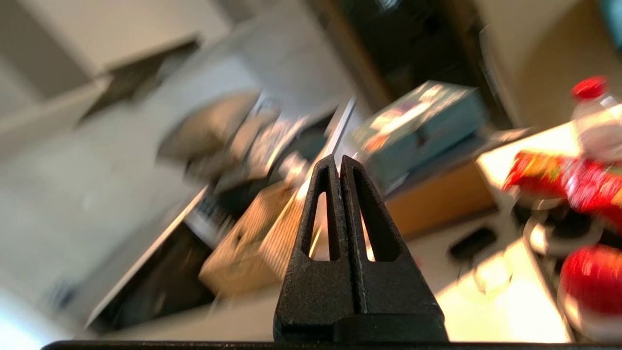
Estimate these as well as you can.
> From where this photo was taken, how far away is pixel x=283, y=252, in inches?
Approx. 35 in.
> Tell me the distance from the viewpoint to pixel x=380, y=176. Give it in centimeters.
Approx. 68 cm.
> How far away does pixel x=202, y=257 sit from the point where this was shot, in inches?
Approx. 41 in.
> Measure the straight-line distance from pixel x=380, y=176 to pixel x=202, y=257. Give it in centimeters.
Approx. 69 cm.
